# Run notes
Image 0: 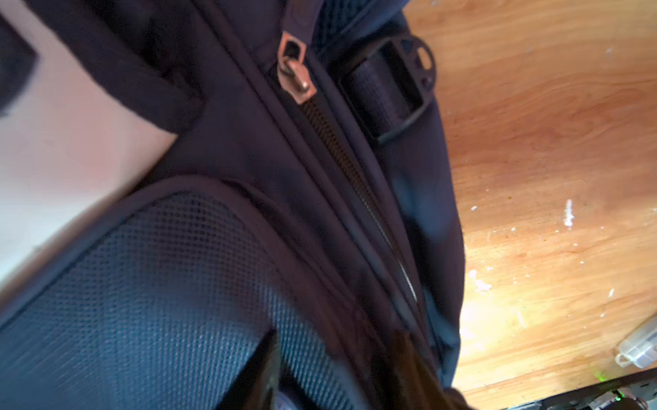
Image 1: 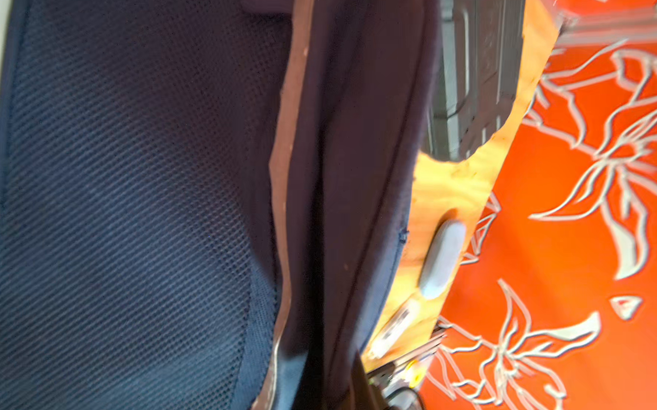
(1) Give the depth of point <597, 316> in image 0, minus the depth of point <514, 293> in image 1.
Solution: -31.2 centimetres
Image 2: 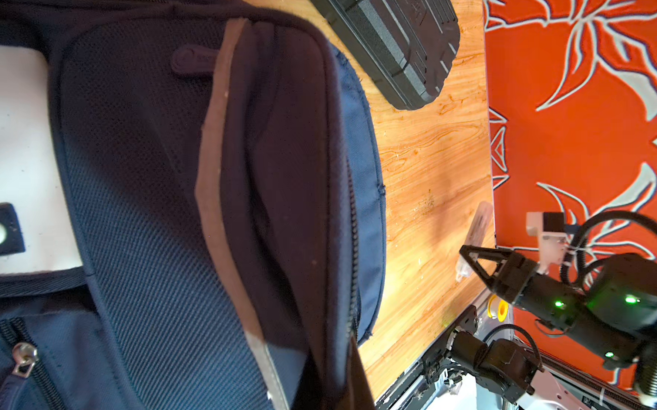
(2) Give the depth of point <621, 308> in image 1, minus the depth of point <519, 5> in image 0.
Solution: 31.5 centimetres
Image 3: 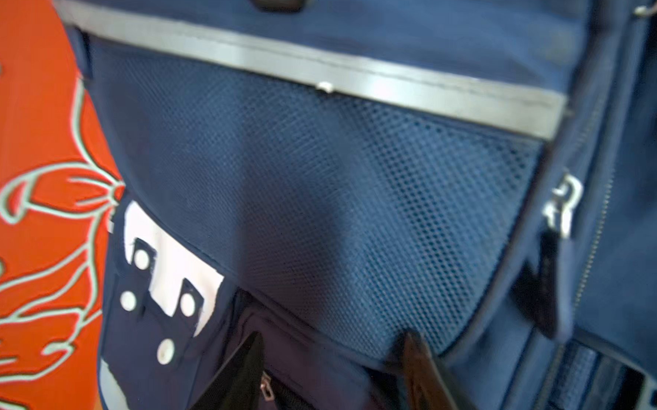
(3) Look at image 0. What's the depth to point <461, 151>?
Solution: approximately 17.1 centimetres
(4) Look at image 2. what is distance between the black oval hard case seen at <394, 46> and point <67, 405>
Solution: approximately 40.3 centimetres
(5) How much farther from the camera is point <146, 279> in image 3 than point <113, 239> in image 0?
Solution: 10.4 centimetres
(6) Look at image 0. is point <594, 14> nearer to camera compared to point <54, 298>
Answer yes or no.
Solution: no
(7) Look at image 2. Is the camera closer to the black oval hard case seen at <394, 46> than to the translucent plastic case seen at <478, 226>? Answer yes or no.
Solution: yes
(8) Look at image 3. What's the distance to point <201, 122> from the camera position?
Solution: approximately 9.8 centimetres
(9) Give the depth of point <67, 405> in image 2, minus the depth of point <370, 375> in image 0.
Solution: 6.8 centimetres
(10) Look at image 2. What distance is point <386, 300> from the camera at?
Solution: approximately 43.3 centimetres
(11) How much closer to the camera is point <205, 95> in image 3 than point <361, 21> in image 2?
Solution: 18.9 centimetres
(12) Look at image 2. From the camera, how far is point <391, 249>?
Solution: approximately 42.7 centimetres
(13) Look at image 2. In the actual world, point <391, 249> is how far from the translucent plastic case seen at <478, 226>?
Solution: approximately 29.0 centimetres
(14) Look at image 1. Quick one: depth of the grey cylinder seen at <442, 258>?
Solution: approximately 48.1 centimetres
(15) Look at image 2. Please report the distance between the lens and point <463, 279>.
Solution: approximately 57.2 centimetres
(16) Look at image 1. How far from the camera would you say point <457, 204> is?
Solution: approximately 49.4 centimetres
